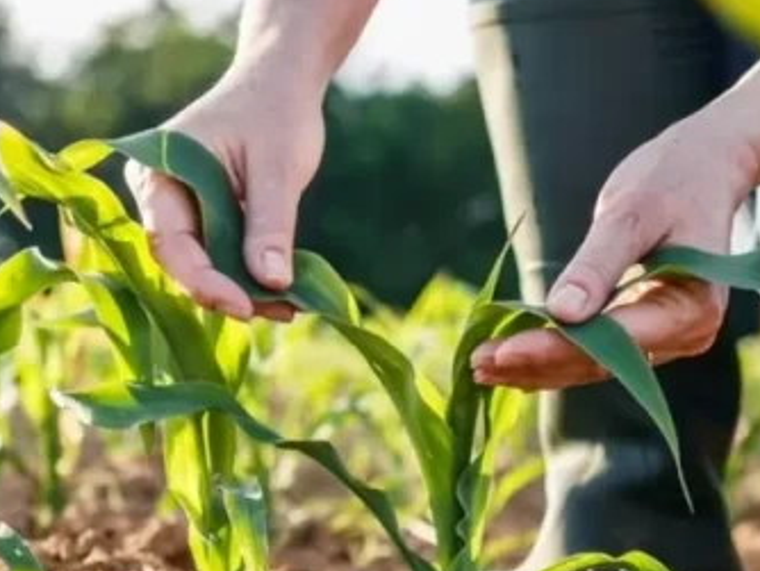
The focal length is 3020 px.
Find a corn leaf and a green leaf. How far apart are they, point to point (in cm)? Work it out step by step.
Corn leaf: at (301, 294), depth ≈ 142.0 cm
Green leaf: at (219, 401), depth ≈ 138.1 cm
Gap across the image ≈ 6.1 cm
Depth gap = 142.0 − 138.1 = 3.9 cm
Straight-line distance = √(gap across the image² + depth gap²) = √(6.1² + 3.9²) = 7.2 cm
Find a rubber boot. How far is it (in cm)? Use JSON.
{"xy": [549, 196], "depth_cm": 193.4}
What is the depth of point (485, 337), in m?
1.407
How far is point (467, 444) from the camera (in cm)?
141.2
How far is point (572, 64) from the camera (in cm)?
190.2
